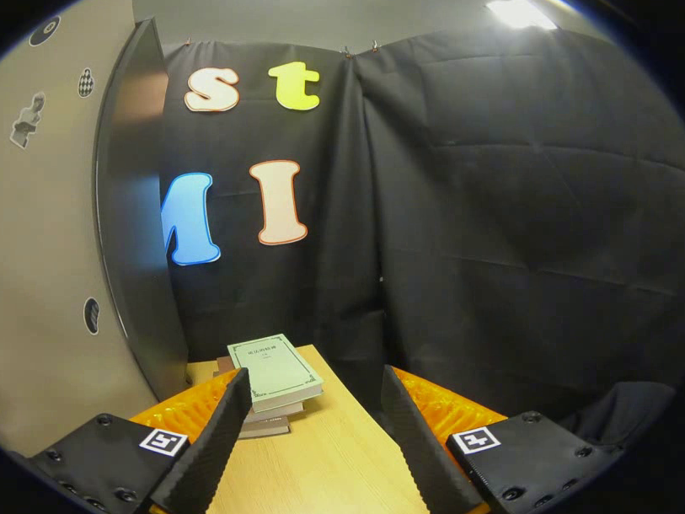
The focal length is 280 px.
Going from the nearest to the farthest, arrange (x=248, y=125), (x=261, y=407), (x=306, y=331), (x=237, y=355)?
(x=261, y=407) → (x=237, y=355) → (x=248, y=125) → (x=306, y=331)

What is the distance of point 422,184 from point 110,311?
0.76 meters

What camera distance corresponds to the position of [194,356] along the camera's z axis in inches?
26.37

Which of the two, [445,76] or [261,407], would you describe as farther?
[445,76]

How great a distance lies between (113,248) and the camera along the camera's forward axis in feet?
0.79

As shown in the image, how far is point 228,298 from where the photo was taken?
2.370ft

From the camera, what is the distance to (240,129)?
26.96 inches

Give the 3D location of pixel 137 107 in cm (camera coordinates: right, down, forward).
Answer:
(-31.9, -28.1, 27.2)

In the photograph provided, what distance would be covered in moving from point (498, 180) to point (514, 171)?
55mm

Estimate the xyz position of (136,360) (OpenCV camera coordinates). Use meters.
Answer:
(-0.283, 0.165, 0.268)

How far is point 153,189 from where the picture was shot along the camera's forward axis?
1.420ft

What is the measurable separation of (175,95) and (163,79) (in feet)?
0.75

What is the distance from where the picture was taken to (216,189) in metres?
0.67

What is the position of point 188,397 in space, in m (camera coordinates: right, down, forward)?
(-0.070, 0.075, 0.094)

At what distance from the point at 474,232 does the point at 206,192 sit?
2.393 ft

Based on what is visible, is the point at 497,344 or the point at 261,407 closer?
the point at 261,407

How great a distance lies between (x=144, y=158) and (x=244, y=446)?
0.66 metres

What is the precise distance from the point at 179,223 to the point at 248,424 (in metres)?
0.58

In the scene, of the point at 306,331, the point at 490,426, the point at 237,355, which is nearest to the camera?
the point at 490,426

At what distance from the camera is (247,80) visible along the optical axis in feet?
2.21

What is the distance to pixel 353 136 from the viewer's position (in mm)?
789

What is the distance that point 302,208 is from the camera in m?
0.81
